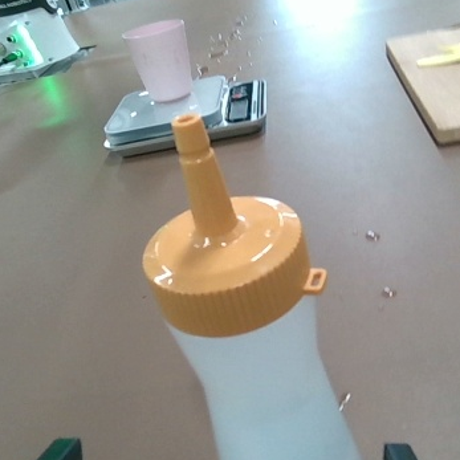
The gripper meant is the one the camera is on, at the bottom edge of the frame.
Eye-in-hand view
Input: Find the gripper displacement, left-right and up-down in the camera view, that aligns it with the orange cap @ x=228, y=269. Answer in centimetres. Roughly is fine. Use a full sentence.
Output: Before approaching the orange cap, the arm must first move 0 cm to the left and 6 cm up.
